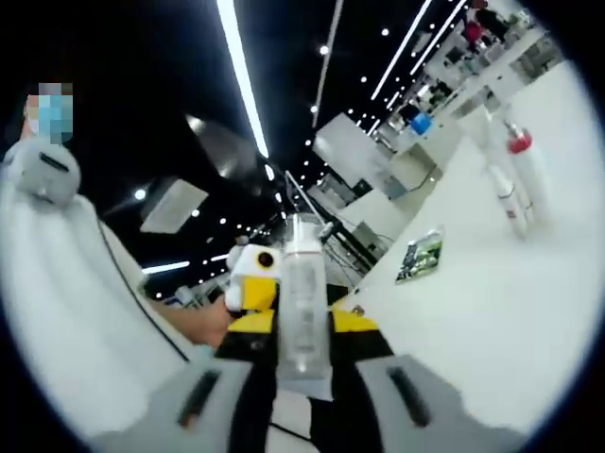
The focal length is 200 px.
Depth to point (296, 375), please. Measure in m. approximately 0.078 m
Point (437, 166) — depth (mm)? approximately 3089 mm
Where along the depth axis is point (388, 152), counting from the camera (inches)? approximately 139.8 in
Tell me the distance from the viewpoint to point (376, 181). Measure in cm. approximately 433.9 cm
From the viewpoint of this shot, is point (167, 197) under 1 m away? nope
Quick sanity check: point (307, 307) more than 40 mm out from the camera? yep
